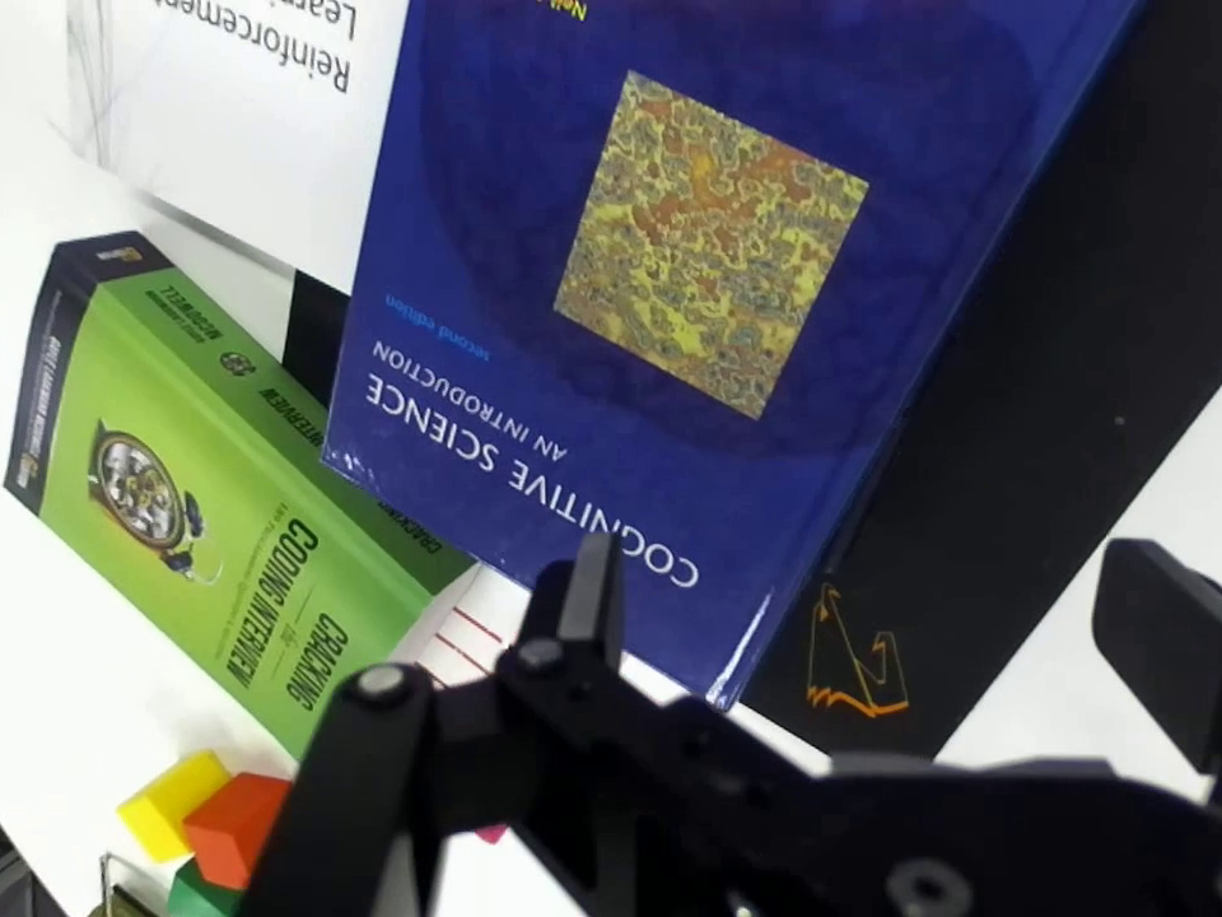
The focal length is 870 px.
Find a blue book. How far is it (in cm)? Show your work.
Pixel: (686, 292)
Edge pixels: (401, 51), (932, 355)
Span in pixels = √((932 - 401)² + (355 - 51)²) = 612 px
Physical span ≈ 18.3 cm
Depth = focal length × physical span / span in pixels = 870 × 18.3 / 612 = 26.0 cm
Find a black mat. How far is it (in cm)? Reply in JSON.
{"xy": [1031, 419], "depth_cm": 31.7}
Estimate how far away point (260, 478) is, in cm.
41.8
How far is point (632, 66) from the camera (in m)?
0.240
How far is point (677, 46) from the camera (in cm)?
23.3
